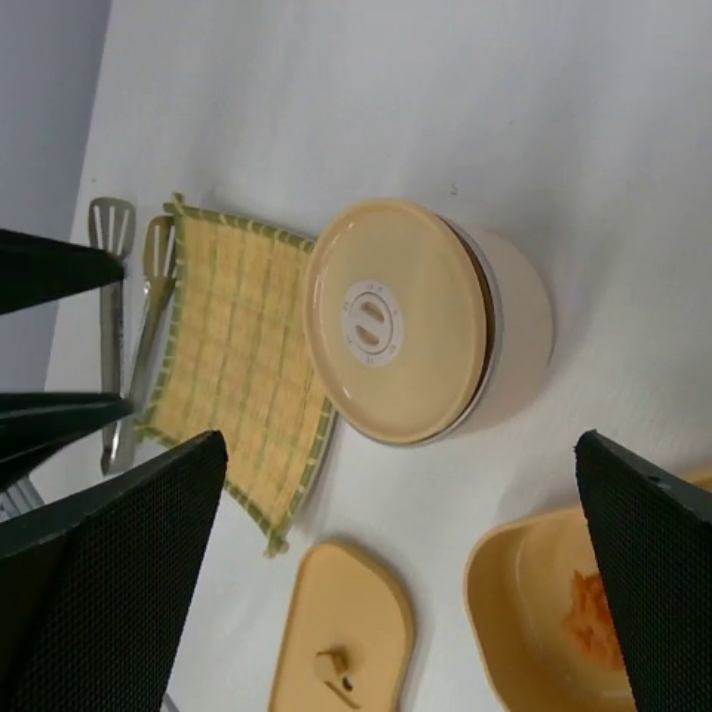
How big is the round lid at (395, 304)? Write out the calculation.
Actual span ~ 11.1 cm
Edge pixels: (395, 200), (395, 442)
Span in pixels = 442 - 200 = 242 px
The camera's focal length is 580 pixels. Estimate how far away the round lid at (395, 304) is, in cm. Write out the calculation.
Depth = focal length * actual span / span in pixels = 580 * 11.1 / 242 = 26.6 cm
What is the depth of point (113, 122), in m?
0.595
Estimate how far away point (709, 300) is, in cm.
25.4
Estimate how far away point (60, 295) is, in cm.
22.7
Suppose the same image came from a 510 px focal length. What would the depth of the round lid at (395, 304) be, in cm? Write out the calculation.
Depth = focal length * actual span / span in pixels = 510 * 11.1 / 242 = 23.4 cm
